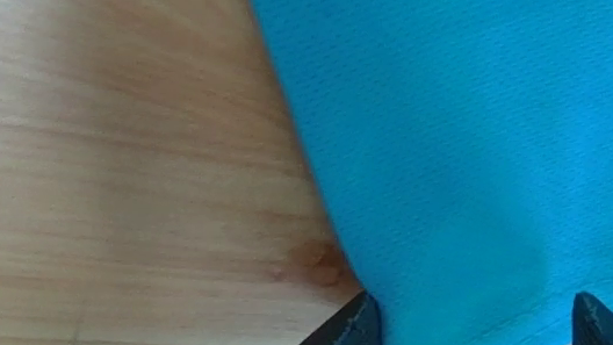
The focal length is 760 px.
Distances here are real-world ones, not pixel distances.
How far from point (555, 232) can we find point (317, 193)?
0.159ft

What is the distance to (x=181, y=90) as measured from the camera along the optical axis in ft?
0.413

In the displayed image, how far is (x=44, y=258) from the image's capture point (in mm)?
136

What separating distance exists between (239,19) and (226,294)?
0.052 meters

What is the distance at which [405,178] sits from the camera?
13.6 centimetres

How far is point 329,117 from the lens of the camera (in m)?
0.130

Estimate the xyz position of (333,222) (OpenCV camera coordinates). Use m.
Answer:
(0.005, 0.009, 0.139)

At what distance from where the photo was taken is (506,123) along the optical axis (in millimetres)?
132

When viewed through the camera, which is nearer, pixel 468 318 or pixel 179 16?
pixel 179 16

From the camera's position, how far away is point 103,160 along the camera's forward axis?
13.0 cm

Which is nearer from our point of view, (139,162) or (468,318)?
(139,162)

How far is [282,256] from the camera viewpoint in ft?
0.470

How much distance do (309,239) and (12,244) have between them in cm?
4.8

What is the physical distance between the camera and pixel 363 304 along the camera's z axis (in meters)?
0.133

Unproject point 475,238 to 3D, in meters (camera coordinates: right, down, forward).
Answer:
(0.033, 0.013, 0.143)

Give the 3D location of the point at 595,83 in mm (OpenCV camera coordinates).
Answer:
(53, -17, 133)

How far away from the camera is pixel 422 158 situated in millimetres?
135

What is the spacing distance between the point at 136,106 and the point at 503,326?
84 millimetres

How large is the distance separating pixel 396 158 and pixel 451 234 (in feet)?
0.065

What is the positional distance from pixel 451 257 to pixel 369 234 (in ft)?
0.057
